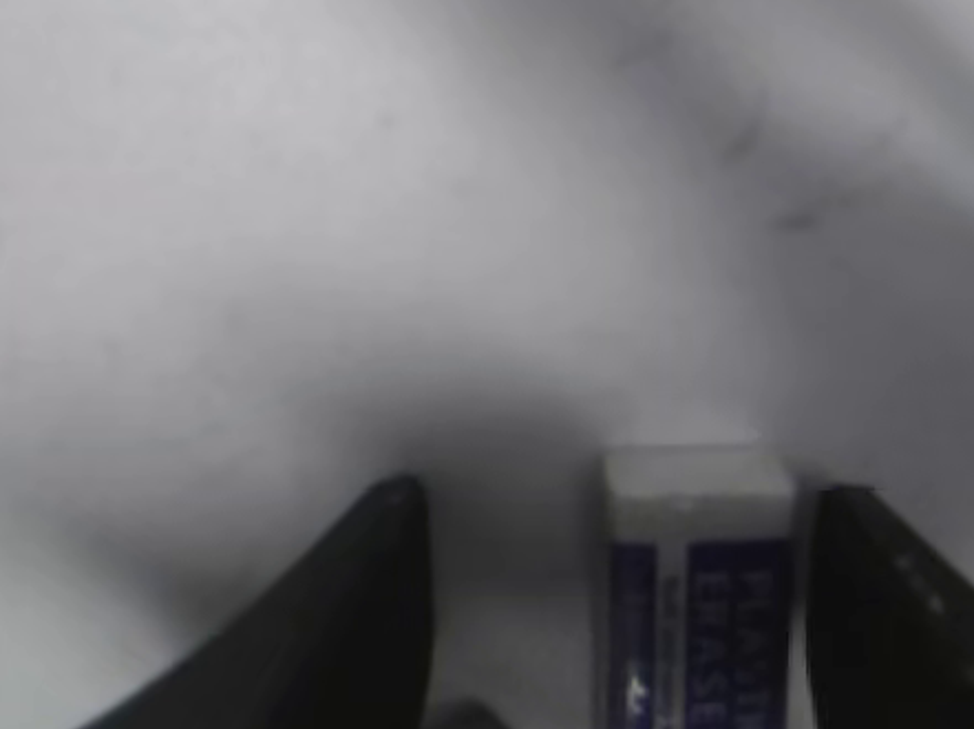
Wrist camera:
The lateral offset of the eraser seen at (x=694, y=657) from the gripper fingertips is 0.8 centimeters to the right.
